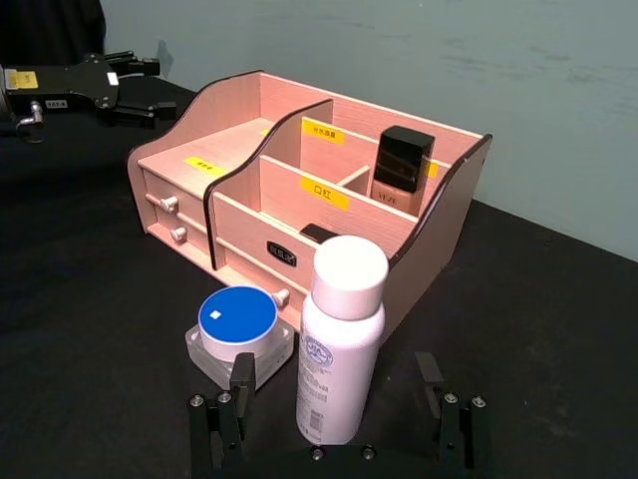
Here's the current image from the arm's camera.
- viewer distance to the point at <430, 376>: 14.7 cm.
- viewer distance to the point at <101, 132>: 63.0 cm.
- viewer distance to the point at <324, 280>: 17.7 cm.
- viewer distance to the point at <378, 137>: 39.9 cm.
- viewer distance to the point at <386, 429>: 26.8 cm.
- viewer distance to the point at <31, 452>: 24.5 cm.
- the point at <494, 314> camera range: 35.4 cm.
- line length the point at <494, 314> to the point at <31, 452>: 36.4 cm.
